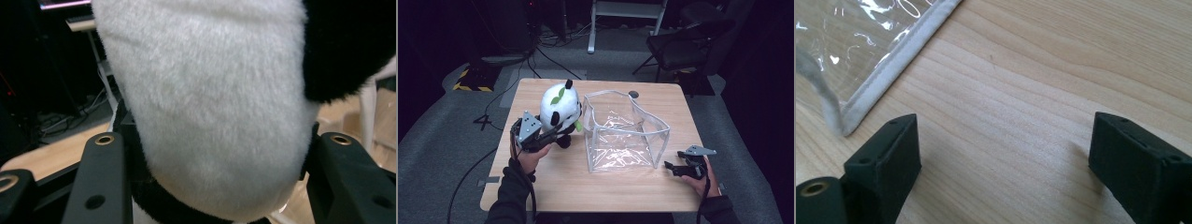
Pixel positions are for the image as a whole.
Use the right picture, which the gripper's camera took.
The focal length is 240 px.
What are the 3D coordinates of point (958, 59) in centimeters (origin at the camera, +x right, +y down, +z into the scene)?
(-2.0, -2.9, 13.5)

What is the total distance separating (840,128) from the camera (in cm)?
11.1

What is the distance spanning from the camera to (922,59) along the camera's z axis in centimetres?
13.4

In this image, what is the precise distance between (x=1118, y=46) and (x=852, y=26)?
0.519 ft

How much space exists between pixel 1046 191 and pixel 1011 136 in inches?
1.10

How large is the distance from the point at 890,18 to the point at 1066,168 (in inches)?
5.19

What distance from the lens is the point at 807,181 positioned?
0.059 m

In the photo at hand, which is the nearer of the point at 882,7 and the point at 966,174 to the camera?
the point at 966,174

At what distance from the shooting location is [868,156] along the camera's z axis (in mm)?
64

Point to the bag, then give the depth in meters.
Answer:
(880, 26), 0.144 meters

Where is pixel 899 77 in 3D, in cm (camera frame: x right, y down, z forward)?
(-5.1, -1.9, 12.8)

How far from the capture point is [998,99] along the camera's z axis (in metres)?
0.124

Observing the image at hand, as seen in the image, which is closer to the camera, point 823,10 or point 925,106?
point 925,106

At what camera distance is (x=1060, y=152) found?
4.44 inches

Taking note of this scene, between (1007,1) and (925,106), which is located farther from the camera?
(1007,1)

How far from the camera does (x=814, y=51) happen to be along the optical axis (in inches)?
5.26

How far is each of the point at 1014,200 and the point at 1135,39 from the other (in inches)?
4.65

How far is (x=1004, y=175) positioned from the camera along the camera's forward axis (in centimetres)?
10.7
